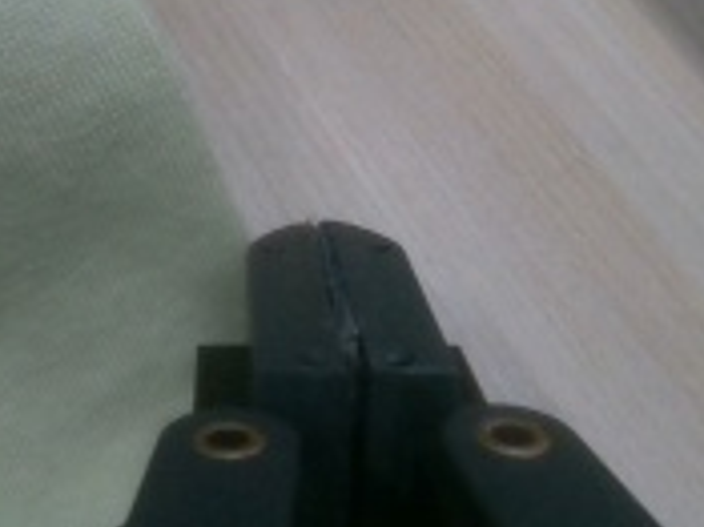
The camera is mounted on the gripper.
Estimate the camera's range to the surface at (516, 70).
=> approx. 14.0 centimeters
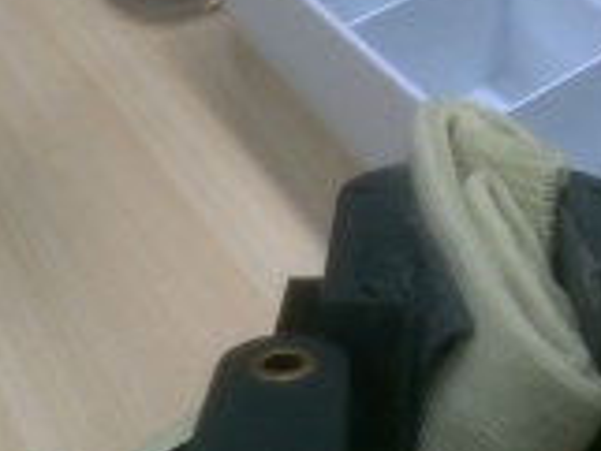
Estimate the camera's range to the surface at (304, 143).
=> approx. 30.3 centimeters
